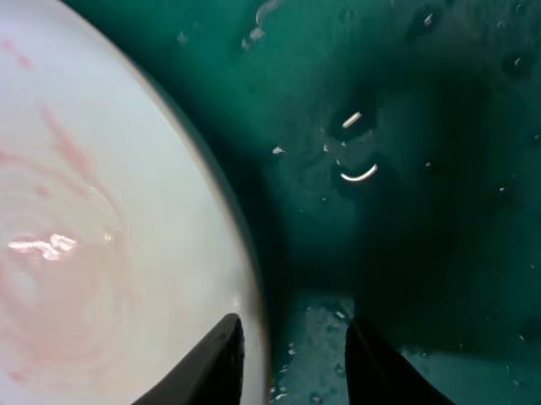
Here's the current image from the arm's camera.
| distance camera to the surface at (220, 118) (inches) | 4 |
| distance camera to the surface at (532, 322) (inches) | 3 |
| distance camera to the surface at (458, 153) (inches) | 3 |
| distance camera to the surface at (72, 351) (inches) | 5 |
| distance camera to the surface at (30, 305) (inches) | 5 |
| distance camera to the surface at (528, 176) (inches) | 3 |
